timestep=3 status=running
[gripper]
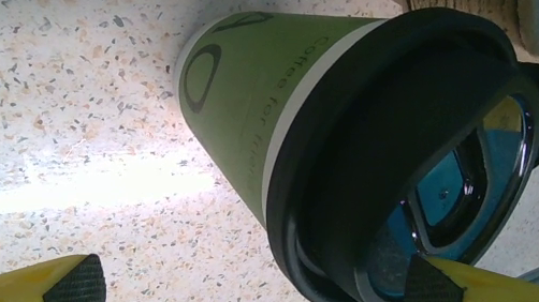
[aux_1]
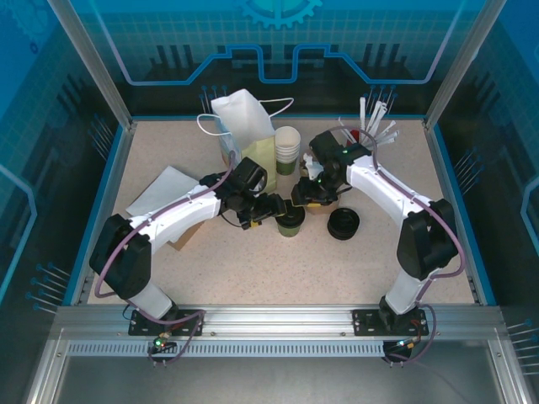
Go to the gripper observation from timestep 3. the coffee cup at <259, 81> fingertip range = 5 centimeters
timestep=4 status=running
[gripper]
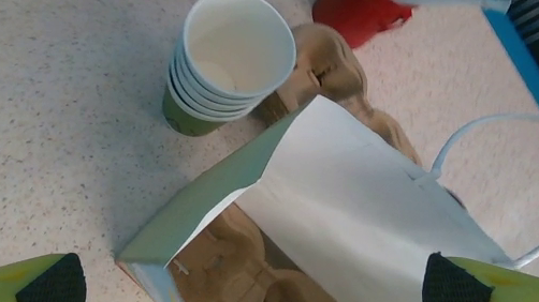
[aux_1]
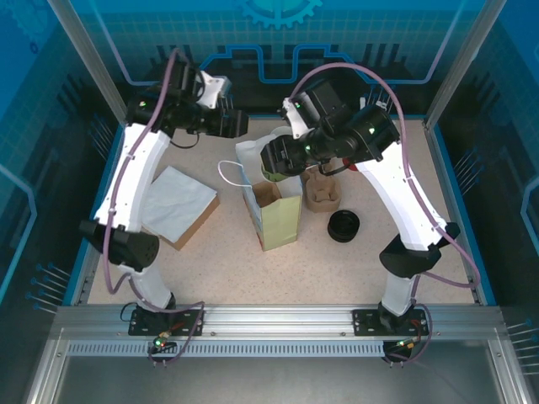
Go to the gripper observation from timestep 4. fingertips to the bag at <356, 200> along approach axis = 15 centimeters
